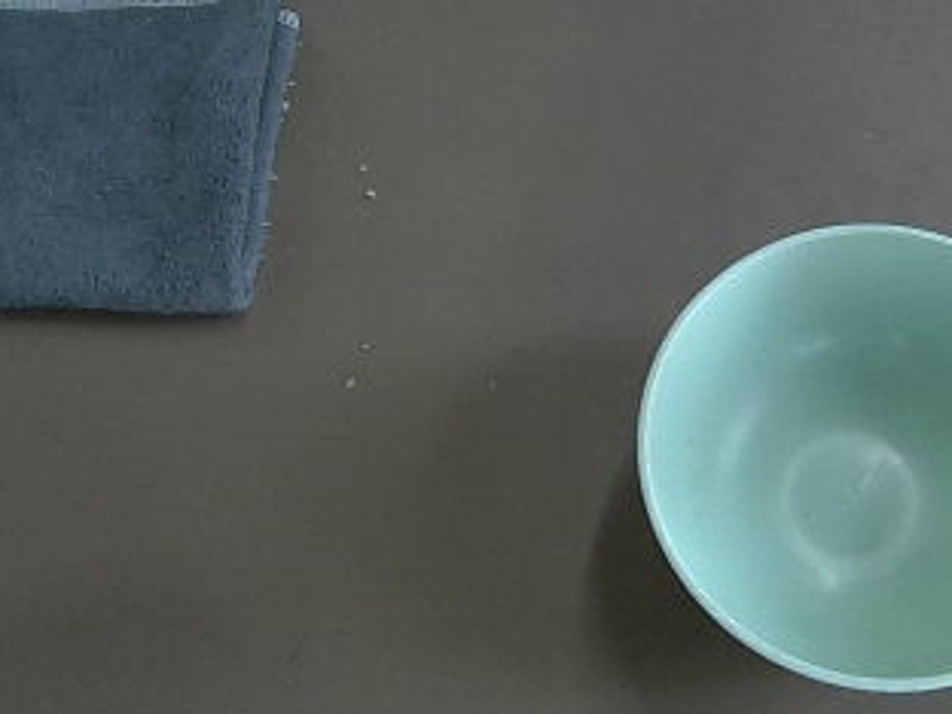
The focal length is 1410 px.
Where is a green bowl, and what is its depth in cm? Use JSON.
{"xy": [883, 440], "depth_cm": 43.8}
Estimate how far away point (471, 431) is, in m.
0.45
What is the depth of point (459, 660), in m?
0.43
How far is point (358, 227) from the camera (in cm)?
47.8
